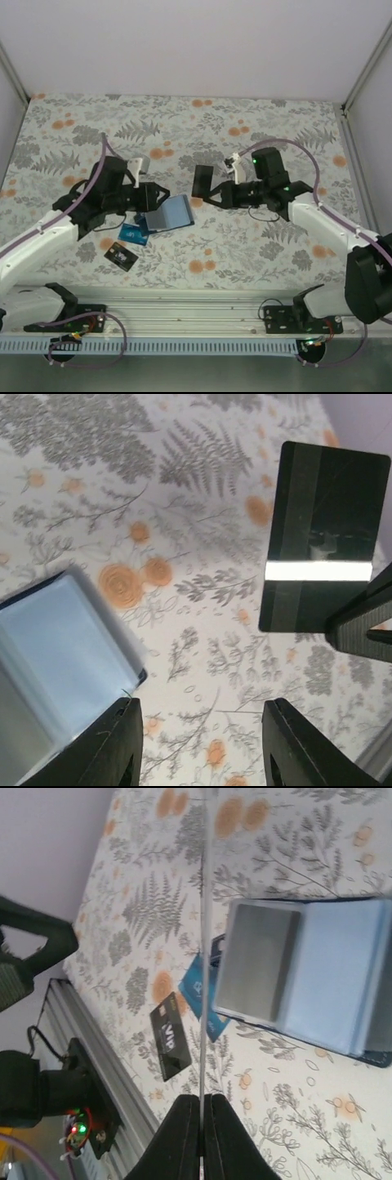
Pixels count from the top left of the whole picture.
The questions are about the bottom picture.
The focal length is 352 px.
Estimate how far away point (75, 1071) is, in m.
0.50
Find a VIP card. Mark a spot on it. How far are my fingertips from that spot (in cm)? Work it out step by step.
Where the fingertips would meet: at (206, 1112), depth ≈ 9.5 cm
VIP card: at (171, 1044), depth ≈ 37.7 cm
Ahead = object depth - fingertip depth = 37.7 - 9.5 = 28.2 cm
Right of the fingertips ≈ -3.1 cm
Down from the fingertips ≈ 2.8 cm
Total distance = √(ahead² + right² + down²) = √(28.2² + (-3.1)² + 2.8²) = 28.5 cm
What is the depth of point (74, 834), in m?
0.64
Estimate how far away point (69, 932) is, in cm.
16.9
